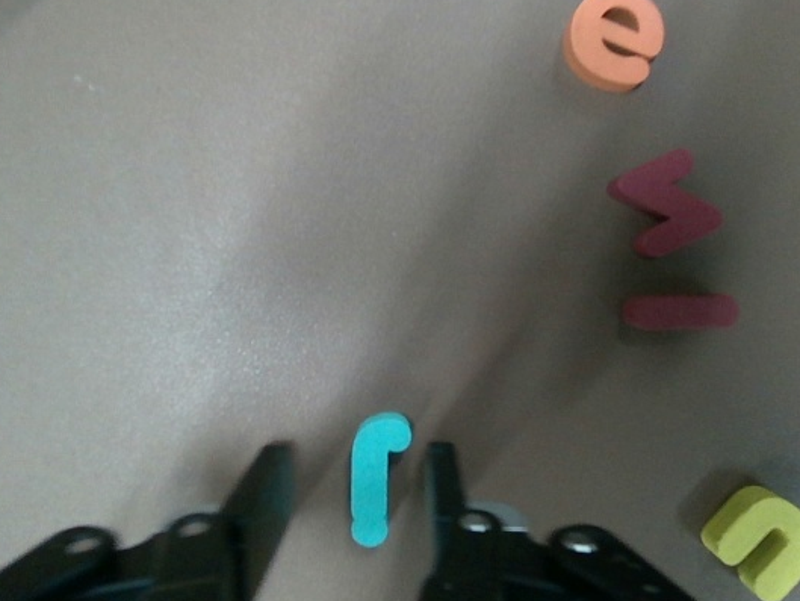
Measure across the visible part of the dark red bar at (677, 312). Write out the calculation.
True size ≈ 3.0 cm
Edges: (622, 315), (737, 309)
Apparent size = √((737 − 622)² + (315 − 309)²) = 115 px
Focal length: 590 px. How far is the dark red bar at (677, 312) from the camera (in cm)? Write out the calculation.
Distance = focal length × true size / apparent size = 590 × 3.0 / 115 = 15.4 cm
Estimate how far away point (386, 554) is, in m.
0.157
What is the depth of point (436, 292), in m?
0.160
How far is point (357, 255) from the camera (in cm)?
15.9
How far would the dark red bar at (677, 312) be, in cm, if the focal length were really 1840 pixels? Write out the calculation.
Distance = focal length × true size / apparent size = 1840 × 3.0 / 115 = 48.0 cm
